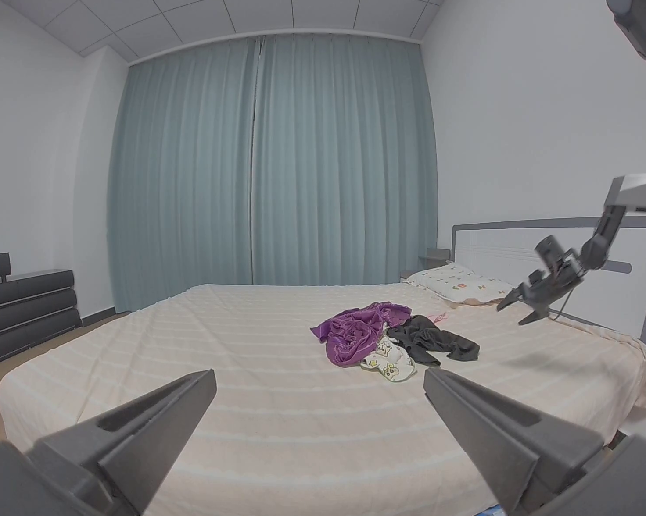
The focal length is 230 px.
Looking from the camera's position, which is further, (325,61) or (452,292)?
(325,61)

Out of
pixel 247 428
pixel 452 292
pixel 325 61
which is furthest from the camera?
pixel 325 61

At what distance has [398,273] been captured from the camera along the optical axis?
6.718ft

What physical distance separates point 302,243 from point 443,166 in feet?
4.705

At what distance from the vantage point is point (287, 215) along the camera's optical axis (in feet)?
6.308

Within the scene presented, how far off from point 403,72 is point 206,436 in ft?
9.418

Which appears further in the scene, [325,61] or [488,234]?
[325,61]

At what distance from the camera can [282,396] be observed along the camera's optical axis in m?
0.449

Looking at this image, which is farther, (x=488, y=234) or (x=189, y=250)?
(x=189, y=250)

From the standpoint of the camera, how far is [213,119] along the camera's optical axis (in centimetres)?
181.0

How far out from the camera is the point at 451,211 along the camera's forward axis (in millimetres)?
1758

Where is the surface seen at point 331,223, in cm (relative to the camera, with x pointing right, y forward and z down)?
(7.4, 194.9, -29.3)

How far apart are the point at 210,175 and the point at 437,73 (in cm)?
232.1

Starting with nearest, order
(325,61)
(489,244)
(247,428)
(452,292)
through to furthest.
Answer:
(247,428)
(452,292)
(489,244)
(325,61)

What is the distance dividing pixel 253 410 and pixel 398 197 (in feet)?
6.450

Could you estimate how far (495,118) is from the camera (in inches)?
44.10

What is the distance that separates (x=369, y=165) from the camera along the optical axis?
6.313 feet

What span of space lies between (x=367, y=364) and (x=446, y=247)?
5.367ft

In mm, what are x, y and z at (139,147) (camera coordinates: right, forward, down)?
(-1862, 1784, -1136)

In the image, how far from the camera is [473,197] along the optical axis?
4.806ft

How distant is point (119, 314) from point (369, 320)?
262.7cm

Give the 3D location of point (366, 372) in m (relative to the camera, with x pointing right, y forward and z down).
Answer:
(0.113, 0.546, 0.295)

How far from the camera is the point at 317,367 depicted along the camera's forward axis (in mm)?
575
